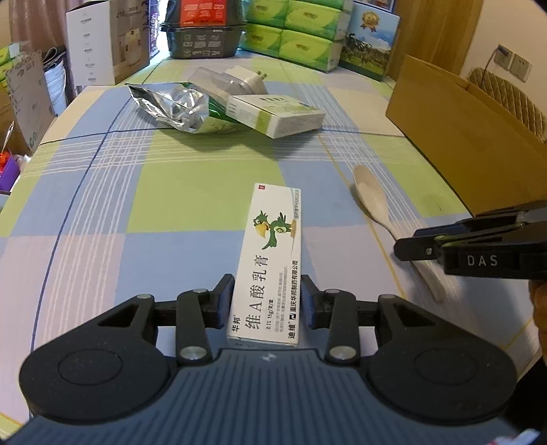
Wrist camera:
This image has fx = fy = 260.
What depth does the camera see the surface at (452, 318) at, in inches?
Close to 6.7 in.
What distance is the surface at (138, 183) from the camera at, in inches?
Estimated at 9.1 in.
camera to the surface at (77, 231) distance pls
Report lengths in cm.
Around 18.4 cm.
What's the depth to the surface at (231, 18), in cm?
44.5 cm or so.
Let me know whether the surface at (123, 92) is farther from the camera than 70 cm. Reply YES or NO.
NO
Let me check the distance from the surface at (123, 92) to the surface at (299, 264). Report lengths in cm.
Around 43.5 cm.
